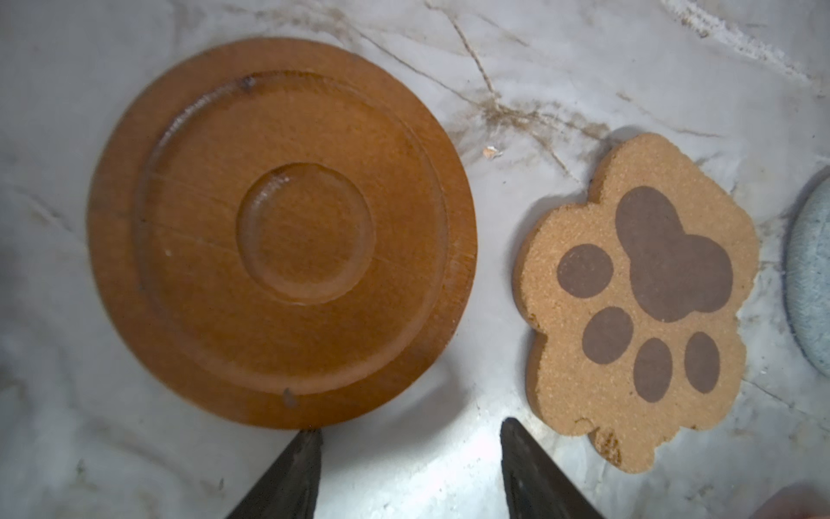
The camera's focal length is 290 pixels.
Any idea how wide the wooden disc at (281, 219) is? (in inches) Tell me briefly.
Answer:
Just about 3.9 inches.
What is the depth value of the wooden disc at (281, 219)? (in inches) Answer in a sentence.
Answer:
That's 3.2 inches.
